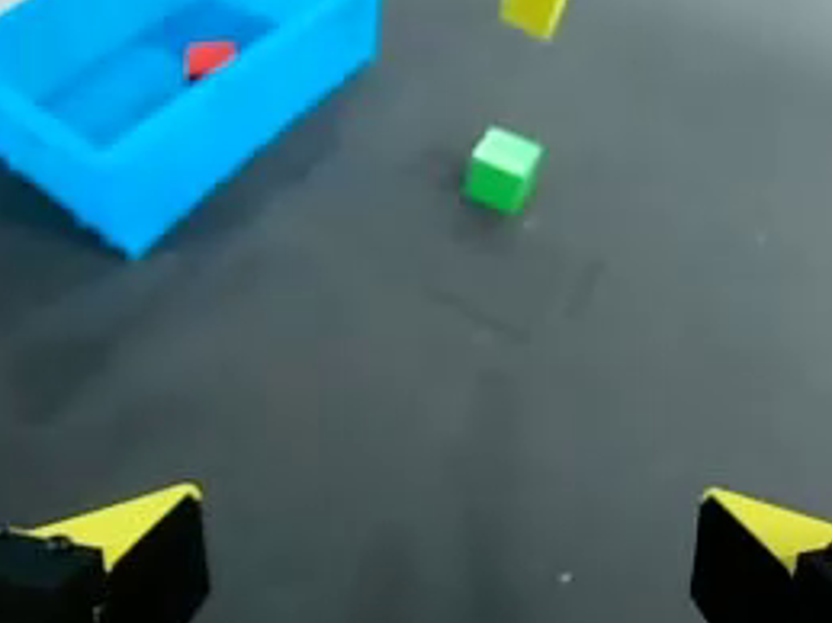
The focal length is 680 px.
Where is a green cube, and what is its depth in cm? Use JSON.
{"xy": [502, 162], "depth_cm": 35.2}
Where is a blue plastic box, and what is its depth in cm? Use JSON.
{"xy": [75, 88], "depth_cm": 38.1}
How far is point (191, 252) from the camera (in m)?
0.319
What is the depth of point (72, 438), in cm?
24.7
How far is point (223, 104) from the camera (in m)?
0.319
